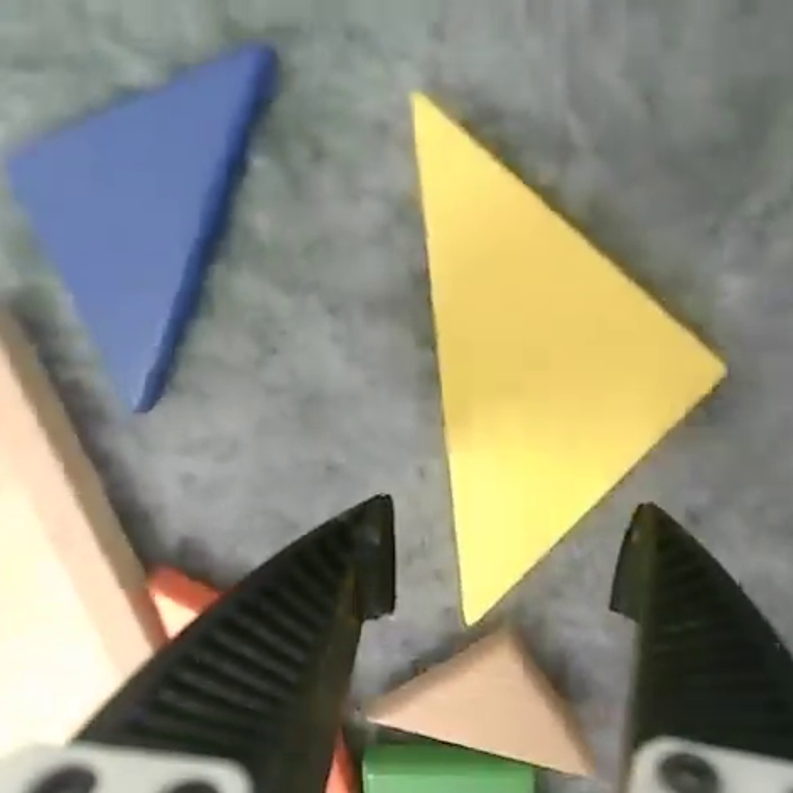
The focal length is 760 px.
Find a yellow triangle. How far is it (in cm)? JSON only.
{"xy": [544, 368], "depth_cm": 13.4}
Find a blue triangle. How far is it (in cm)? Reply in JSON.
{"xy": [140, 188], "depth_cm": 12.9}
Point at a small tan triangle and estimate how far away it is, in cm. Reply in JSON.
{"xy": [485, 694], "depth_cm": 15.3}
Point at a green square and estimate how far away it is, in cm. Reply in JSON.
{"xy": [442, 780], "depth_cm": 15.9}
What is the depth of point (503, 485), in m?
0.141
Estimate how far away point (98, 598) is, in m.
0.151
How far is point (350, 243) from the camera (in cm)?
13.6
